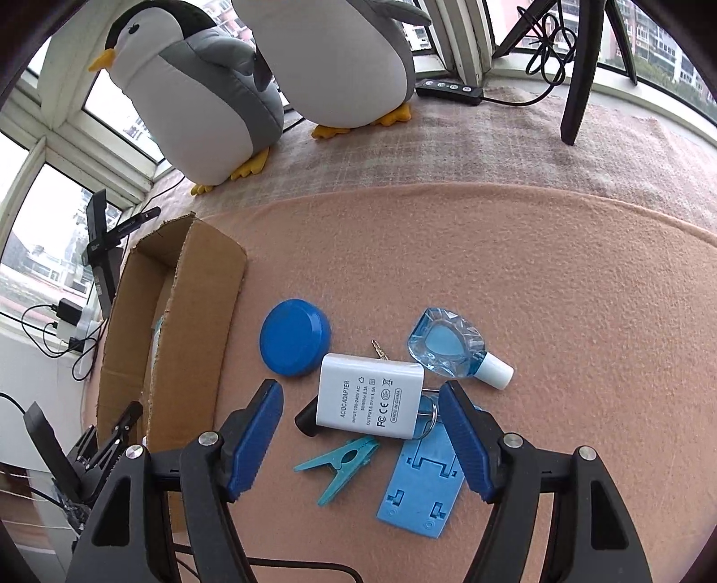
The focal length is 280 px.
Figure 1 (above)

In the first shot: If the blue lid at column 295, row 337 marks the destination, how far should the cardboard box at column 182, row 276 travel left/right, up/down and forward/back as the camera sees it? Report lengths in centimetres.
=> Right: 7.9cm, down: 3.9cm and forward: 0.8cm.
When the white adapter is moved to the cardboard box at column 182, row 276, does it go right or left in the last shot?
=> Left.
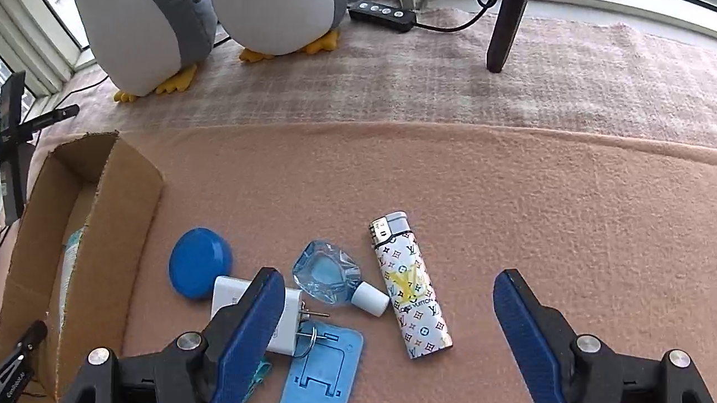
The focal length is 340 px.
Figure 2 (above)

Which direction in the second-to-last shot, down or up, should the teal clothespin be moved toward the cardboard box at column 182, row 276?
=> Up.
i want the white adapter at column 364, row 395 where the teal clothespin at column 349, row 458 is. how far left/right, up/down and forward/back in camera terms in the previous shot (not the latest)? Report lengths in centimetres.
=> Left: 0.8cm, down: 4.4cm and forward: 1.8cm.
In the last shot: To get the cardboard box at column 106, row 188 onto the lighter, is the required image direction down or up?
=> Down.
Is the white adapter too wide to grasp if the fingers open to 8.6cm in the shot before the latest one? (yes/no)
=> No.
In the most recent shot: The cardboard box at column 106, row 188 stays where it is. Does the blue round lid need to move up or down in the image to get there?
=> Up.
